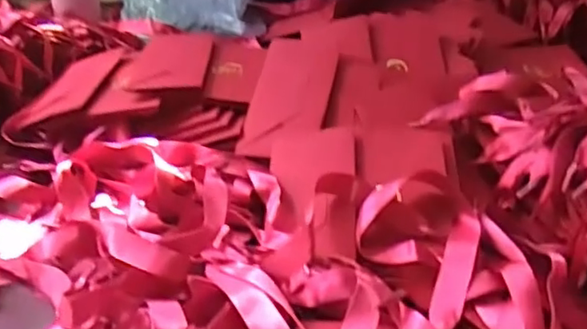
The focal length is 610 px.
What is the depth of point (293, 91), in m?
0.55
